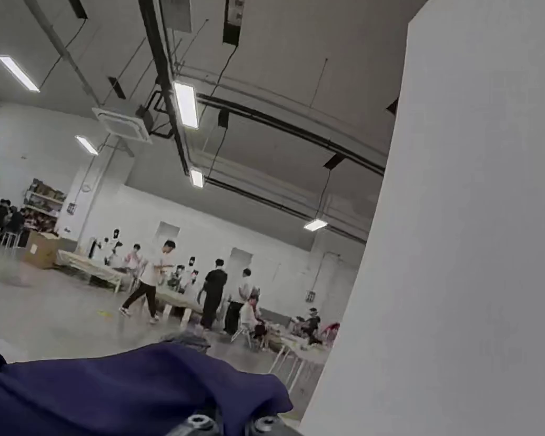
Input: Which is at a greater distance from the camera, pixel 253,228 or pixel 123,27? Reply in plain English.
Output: Between pixel 253,228 and pixel 123,27, the greater distance from the camera belongs to pixel 253,228.
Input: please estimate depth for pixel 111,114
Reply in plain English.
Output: Pixel 111,114 has a depth from the camera of 15.2 feet.
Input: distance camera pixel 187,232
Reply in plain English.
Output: The z-distance from the camera to pixel 187,232 is 24.0 feet.
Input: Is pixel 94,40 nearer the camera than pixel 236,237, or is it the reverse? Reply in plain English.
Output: In the comparison between pixel 94,40 and pixel 236,237, the closer to the camera is pixel 94,40.
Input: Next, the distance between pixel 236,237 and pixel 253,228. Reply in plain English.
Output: A straight line from pixel 236,237 to pixel 253,228 would be 1.7 feet long.
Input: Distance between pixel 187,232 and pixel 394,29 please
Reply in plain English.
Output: In the real scene, pixel 187,232 and pixel 394,29 are separated by 20.4 feet, point to point.
